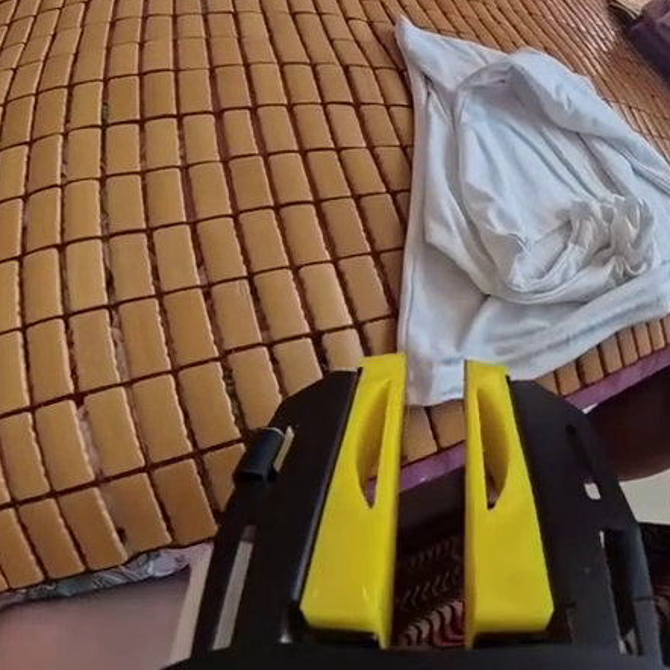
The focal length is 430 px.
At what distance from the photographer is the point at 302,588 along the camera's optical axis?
0.06 m

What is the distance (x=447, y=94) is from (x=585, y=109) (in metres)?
0.13

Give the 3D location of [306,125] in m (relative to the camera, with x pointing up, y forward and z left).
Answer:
(0.132, 0.256, 0.022)

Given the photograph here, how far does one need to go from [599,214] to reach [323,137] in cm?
20.4

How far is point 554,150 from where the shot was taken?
0.31 meters

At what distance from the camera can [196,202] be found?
8.84 inches

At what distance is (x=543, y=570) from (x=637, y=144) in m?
0.43

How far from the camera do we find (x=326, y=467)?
0.08m

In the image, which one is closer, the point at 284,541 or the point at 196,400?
the point at 284,541

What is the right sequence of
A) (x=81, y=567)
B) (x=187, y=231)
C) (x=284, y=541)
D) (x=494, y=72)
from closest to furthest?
(x=284, y=541), (x=81, y=567), (x=187, y=231), (x=494, y=72)

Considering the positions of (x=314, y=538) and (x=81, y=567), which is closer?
(x=314, y=538)

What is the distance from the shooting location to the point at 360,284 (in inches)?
9.07

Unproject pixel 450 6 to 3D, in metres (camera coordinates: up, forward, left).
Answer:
(0.337, 0.353, -0.098)

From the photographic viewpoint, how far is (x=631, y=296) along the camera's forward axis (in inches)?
9.91

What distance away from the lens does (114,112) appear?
228 mm

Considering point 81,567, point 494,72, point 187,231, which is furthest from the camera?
point 494,72

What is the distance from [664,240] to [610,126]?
0.12m

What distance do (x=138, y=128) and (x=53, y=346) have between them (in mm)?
133

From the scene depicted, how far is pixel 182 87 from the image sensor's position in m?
0.24

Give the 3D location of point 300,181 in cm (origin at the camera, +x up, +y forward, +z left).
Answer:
(8.8, 24.2, 2.2)

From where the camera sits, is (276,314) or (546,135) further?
(546,135)

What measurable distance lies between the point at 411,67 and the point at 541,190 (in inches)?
5.48

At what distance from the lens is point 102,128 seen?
0.735 feet
